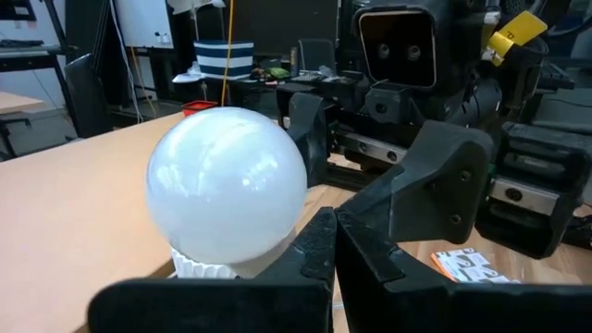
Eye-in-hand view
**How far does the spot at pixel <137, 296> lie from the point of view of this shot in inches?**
1.3 in

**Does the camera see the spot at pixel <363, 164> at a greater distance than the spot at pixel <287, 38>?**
No

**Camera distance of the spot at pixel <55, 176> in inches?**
29.1 in

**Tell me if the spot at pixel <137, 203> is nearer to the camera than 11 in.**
No

